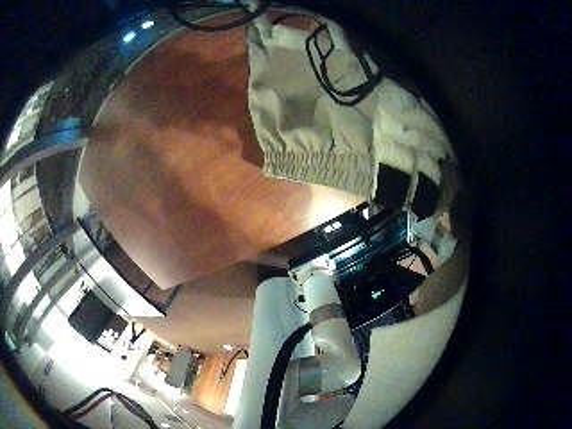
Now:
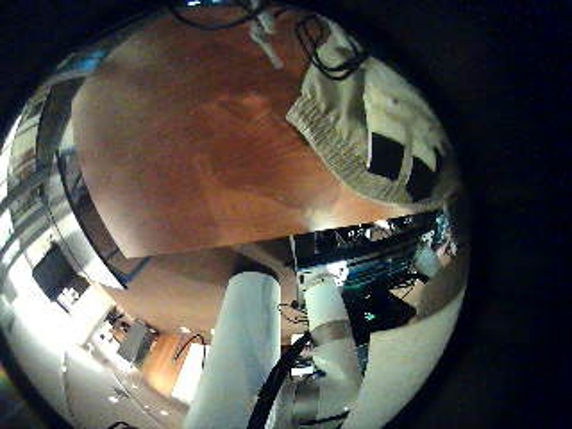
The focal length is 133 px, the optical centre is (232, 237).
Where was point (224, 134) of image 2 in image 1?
[201, 204]
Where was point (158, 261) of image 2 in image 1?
[190, 288]
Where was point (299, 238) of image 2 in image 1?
[303, 237]
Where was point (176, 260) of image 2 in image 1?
[204, 283]
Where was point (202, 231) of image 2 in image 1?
[209, 261]
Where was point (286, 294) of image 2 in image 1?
hidden
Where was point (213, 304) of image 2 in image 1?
[247, 317]
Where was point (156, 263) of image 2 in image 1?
[188, 290]
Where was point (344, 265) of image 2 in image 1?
[327, 257]
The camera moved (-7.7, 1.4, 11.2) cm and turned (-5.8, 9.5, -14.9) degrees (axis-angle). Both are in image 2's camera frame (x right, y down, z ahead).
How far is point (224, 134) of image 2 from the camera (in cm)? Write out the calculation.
Match in image 1: (201, 204)
Lens distortion: too large to triangulate
Depth by eye ≈ 14.5 cm
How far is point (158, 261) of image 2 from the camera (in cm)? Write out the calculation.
Match in image 1: (190, 288)
Lens distortion: too large to triangulate
Depth by eye ≈ 151.0 cm
